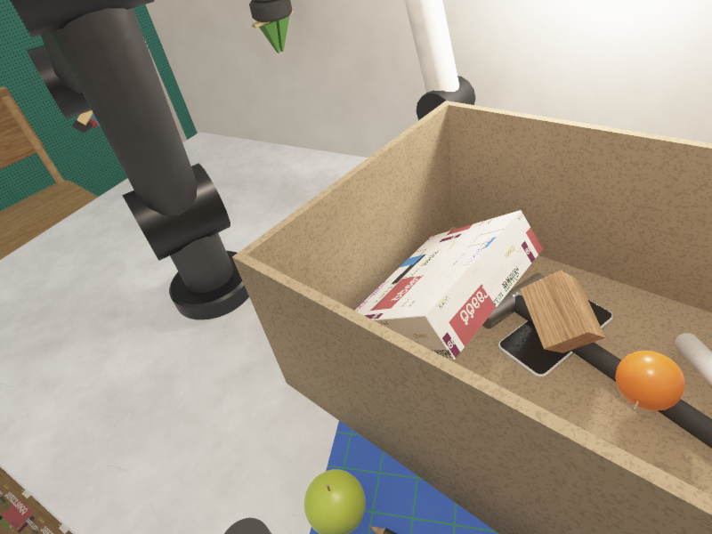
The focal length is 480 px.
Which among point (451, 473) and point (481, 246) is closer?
point (451, 473)

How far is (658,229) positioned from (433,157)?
303 millimetres

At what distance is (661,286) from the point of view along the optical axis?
2.064 ft

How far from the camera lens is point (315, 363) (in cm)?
51.5

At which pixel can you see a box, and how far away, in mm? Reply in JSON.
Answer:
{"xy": [454, 283], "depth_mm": 516}

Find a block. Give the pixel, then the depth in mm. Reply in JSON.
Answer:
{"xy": [562, 312], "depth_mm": 535}

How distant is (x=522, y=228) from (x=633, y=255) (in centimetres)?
16.7

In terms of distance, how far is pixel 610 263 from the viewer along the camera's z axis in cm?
66.1

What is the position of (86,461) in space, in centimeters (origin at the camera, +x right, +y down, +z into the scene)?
(-33.3, 24.1, 59.2)

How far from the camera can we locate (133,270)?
0.882 m

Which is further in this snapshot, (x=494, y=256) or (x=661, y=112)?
(x=661, y=112)

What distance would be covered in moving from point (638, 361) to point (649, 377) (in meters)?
0.019

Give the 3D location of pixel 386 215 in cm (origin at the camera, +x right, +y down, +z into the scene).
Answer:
(4.2, -7.0, 65.9)

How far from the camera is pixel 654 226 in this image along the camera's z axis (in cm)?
58.8

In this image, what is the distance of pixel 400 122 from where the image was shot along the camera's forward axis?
955mm

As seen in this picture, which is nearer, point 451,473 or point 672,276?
point 451,473

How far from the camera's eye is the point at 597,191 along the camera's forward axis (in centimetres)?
61.0

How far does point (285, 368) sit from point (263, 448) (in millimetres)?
95

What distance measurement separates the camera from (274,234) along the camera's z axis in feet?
1.674
